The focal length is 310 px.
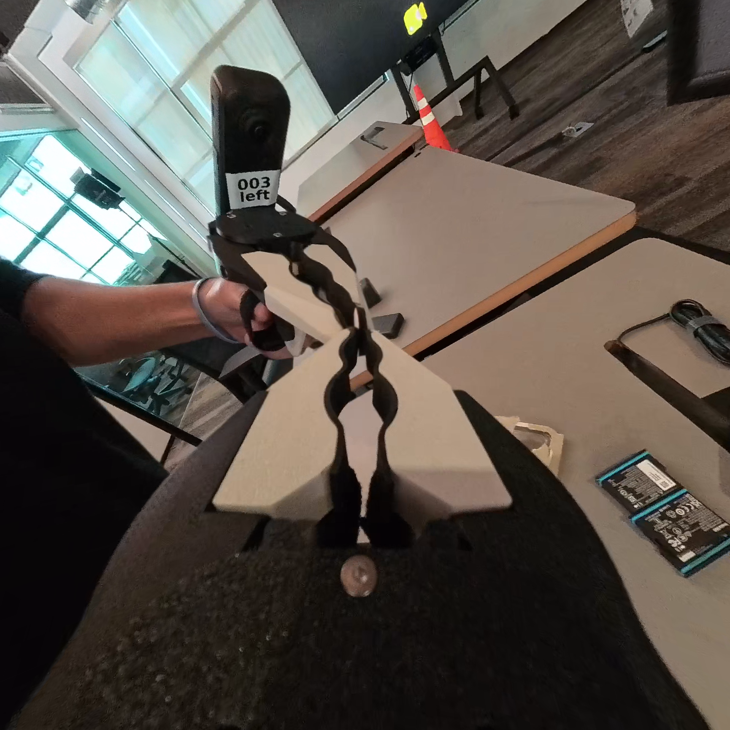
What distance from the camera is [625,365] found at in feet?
1.313

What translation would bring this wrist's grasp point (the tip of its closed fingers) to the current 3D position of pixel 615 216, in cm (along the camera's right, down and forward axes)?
(42.7, -23.8, 37.0)

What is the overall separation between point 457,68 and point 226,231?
5190 mm

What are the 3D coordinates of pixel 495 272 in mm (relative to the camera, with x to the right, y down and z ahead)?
(260, -183, 608)

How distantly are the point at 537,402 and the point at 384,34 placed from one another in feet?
11.606

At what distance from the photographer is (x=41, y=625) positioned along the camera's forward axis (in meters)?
0.187

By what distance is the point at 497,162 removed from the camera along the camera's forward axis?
2.478 metres

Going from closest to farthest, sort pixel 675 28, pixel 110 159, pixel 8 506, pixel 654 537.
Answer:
1. pixel 8 506
2. pixel 654 537
3. pixel 675 28
4. pixel 110 159

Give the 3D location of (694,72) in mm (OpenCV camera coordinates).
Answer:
(388, -344, 361)

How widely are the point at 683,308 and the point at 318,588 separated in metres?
0.534

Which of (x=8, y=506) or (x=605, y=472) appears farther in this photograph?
(x=605, y=472)

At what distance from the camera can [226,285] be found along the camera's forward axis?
0.270 meters

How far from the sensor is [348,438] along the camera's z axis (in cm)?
59.4

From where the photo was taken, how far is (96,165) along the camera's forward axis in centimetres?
376.2

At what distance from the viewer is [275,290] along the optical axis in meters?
0.179

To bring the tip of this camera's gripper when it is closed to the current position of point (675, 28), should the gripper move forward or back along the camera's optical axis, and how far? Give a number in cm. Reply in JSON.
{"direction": "forward", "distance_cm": 19.4}

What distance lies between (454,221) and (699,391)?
0.659 m

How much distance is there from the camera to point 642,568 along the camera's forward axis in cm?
28.5

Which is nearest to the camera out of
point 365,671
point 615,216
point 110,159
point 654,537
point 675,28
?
point 365,671

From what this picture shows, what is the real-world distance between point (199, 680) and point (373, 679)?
0.022 metres

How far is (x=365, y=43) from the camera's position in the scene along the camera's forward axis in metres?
2.588

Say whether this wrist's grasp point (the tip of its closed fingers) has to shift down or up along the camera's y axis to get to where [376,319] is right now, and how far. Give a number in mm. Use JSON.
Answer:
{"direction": "up", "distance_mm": 91}

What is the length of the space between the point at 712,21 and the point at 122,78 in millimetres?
5435

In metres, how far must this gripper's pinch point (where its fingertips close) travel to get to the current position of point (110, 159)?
5.376

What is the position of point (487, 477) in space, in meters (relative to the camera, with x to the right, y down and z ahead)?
(0.028, 0.025, 0.069)

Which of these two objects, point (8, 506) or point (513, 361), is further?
point (513, 361)

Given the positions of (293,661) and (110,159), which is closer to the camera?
(293,661)
